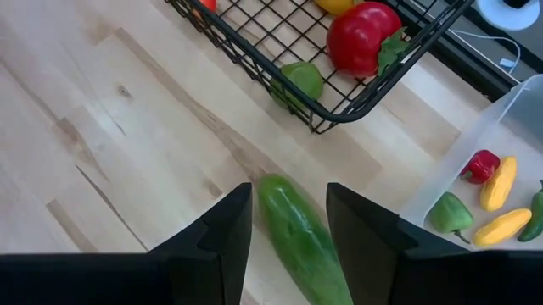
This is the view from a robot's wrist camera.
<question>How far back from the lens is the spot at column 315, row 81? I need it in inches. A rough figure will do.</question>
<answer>I'd say 10 in.</answer>
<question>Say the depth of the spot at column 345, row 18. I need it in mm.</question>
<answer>Depth: 253 mm.</answer>
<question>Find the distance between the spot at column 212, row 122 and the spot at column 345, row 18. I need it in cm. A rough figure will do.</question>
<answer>Straight line: 16 cm.</answer>
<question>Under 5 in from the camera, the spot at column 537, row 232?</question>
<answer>Nope.</answer>
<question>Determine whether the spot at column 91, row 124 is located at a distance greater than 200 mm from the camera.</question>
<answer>Yep.</answer>
